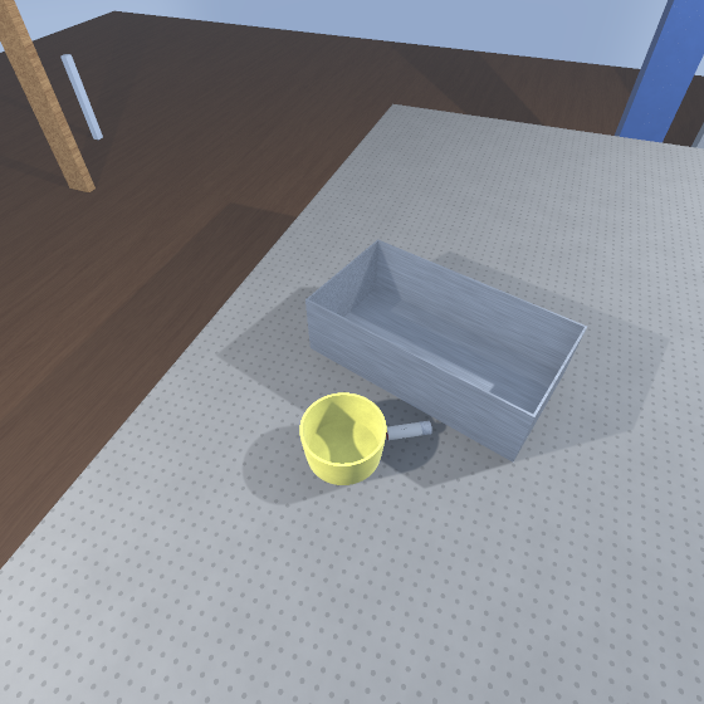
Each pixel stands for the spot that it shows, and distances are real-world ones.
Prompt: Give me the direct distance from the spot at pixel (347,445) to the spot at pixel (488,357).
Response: About 31.1 cm

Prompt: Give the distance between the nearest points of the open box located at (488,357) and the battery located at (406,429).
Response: About 1.9 cm

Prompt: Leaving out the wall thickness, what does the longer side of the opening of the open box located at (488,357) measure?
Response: About 39.2 cm

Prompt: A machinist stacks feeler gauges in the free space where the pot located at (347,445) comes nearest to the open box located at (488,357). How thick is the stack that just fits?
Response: About 7.3 cm

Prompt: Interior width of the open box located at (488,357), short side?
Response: About 20.6 cm

